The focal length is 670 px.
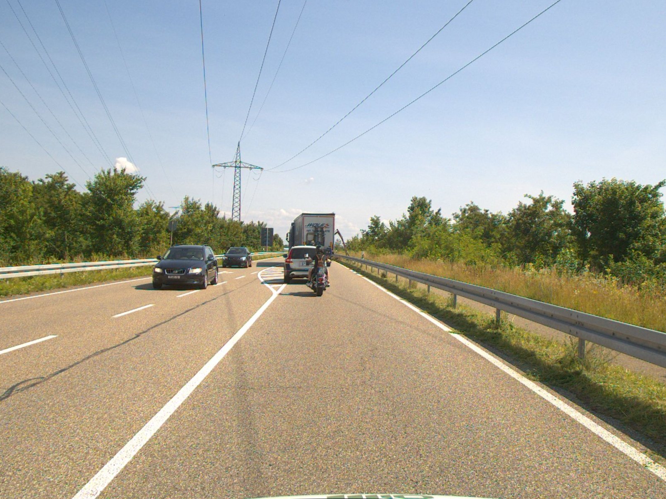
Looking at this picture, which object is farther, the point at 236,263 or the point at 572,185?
the point at 236,263

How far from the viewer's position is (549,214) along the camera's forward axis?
49.5 m

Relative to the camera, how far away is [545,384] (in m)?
7.48

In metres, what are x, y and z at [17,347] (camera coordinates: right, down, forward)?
(-4.53, 1.34, 9.72)

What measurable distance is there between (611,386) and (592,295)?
9790mm

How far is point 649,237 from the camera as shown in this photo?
105ft

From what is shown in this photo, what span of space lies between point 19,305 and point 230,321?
20.5ft

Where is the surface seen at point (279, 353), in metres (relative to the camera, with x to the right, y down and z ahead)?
(-0.76, 1.41, 9.57)

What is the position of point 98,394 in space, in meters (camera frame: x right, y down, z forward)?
(-2.33, 1.37, 6.73)

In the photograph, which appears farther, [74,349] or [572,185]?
[572,185]

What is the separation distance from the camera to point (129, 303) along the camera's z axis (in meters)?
17.2

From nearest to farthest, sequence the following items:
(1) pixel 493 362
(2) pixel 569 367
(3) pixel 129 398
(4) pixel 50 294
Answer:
(3) pixel 129 398, (2) pixel 569 367, (1) pixel 493 362, (4) pixel 50 294

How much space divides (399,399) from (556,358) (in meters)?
3.17

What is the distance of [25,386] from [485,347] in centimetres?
642

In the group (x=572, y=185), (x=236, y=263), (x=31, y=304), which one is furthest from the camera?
(x=236, y=263)

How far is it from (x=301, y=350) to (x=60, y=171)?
34.0m

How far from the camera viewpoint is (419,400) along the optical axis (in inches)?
264

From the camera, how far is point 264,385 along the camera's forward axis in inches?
289

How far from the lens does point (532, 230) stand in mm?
47381

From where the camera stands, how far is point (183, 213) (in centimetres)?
6728

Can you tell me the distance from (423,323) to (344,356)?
172 inches

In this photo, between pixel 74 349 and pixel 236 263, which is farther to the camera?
pixel 236 263

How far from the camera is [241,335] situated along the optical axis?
1139 cm
